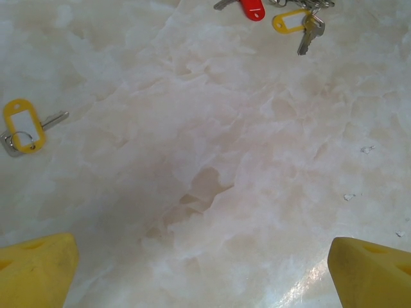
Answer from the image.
From the lens, the yellow-tagged key at (x=25, y=125) is about 19.8 centimetres away.
Compared with the fingertips, the yellow-tagged key at (x=25, y=125) sits off to the side by 14.1 centimetres to the left.
In the wrist view, the vertical jog that puts the tool tip in line with the yellow-tagged key at (x=25, y=125) is 0.7 centimetres up.
